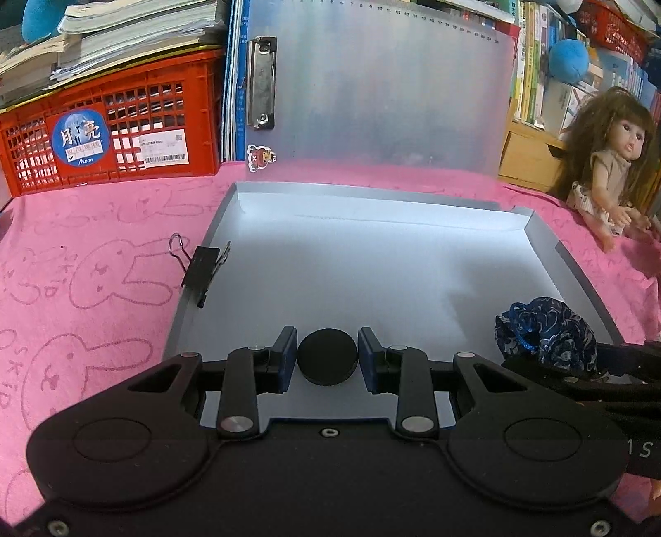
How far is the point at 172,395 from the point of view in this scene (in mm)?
65

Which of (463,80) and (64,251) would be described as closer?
(64,251)

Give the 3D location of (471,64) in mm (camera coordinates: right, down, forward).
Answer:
(171, -235, 286)

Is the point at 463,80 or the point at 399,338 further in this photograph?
the point at 463,80

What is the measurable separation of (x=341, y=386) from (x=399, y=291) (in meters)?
0.083

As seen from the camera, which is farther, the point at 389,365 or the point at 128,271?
the point at 128,271

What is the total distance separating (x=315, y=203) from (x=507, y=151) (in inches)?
12.21

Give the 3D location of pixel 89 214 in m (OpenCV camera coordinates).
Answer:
(-0.258, -0.050, 0.256)

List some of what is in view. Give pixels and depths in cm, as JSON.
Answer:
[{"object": "tray", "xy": [392, 264], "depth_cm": 23.0}, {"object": "black disc", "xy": [328, 362], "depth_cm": 16.0}]

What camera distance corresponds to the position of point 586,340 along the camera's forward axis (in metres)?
0.120

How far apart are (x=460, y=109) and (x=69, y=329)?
449 millimetres

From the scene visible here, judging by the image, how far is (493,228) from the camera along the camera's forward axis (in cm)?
27.7

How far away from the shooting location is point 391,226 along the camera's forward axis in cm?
26.3

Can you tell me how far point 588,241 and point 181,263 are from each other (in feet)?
1.547

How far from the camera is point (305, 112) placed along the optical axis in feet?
0.988

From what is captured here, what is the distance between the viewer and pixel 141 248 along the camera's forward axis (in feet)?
0.741

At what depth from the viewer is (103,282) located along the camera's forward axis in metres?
0.193

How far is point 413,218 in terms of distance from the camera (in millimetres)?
267
